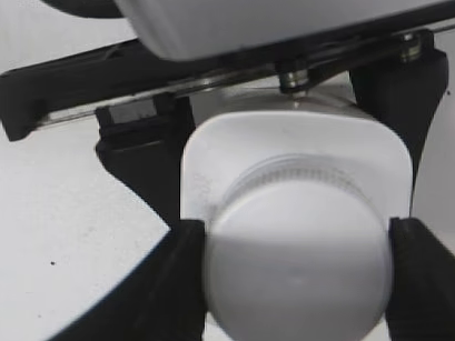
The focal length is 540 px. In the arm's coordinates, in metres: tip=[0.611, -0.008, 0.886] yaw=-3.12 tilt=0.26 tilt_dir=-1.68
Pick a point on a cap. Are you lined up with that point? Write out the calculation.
Cap: pixel (295, 278)
Spot straight below the gripper: (298, 261)
Error right in the image ≈ -0.002 m
Error up in the image ≈ 0.003 m
Image right, in the arm's axes = (cos(yaw), sin(yaw)) = (cos(-3.12), sin(-3.12)) = (-1.000, -0.022)
Image up, in the arm's axes = (-sin(yaw), cos(yaw)) = (0.022, -1.000)
Move = error right * image right + error up * image up = -0.002 * (-1.000, -0.022) + 0.003 * (0.022, -1.000) = (0.002, -0.003) m
Goal = tip + move = (0.611, -0.008) + (0.002, -0.003) = (0.613, -0.011) m
Distance to move = sqrt(0.002^2 + (-0.003)^2) = 0.004 m
Lined up (within 0.02 m)? 0.004 < 0.02, so yes
